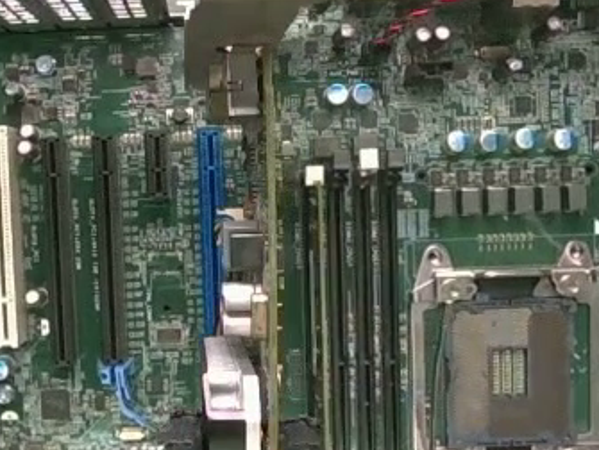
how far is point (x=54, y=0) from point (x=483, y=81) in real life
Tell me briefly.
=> Roughly 16.6 cm.
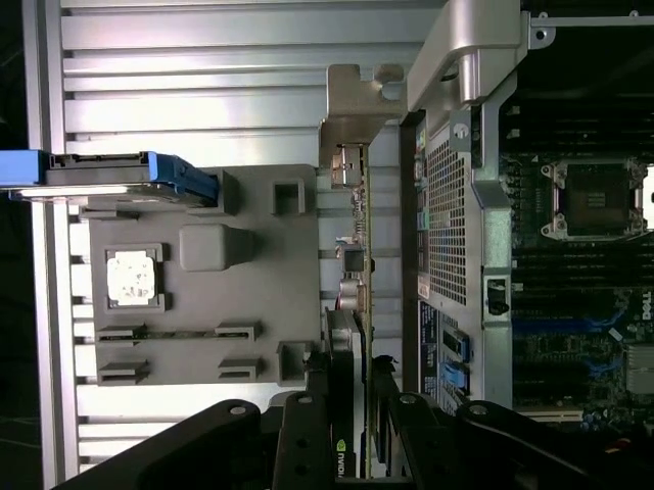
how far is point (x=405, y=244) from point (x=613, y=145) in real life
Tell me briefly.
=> Roughly 21.2 cm.
